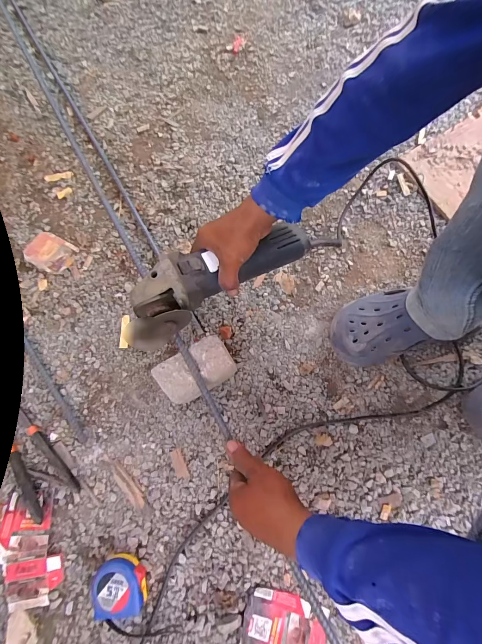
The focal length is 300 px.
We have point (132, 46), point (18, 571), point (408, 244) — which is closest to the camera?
point (18, 571)

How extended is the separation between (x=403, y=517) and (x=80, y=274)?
2.190 feet

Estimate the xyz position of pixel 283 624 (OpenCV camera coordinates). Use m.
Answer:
(0.058, 0.413, 0.416)

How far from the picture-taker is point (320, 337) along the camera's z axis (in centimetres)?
52.7

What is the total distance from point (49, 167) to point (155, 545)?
0.715 m

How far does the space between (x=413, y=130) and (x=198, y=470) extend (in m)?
0.504

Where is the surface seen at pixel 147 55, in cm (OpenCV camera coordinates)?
(-20.6, -58.5, 66.9)

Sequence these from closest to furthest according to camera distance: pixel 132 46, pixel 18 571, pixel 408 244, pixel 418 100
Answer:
1. pixel 418 100
2. pixel 18 571
3. pixel 408 244
4. pixel 132 46

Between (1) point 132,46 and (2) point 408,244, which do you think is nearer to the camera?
(2) point 408,244

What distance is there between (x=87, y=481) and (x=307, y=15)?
107.1 cm

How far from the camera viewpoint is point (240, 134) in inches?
25.11

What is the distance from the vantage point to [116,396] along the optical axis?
51.2 centimetres

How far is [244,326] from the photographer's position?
531 mm

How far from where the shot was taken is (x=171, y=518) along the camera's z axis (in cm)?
45.5

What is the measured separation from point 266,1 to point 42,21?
1.678ft

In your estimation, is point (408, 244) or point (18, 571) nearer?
point (18, 571)

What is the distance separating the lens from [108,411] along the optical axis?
1.652 ft

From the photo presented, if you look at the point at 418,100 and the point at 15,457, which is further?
the point at 15,457

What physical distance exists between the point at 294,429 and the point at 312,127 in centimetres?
41.4

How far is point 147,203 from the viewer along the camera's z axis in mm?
597

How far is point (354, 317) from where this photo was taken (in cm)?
48.1

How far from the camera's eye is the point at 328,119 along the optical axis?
30.6 cm

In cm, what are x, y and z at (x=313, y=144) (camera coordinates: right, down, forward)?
(7.6, -18.6, 31.9)
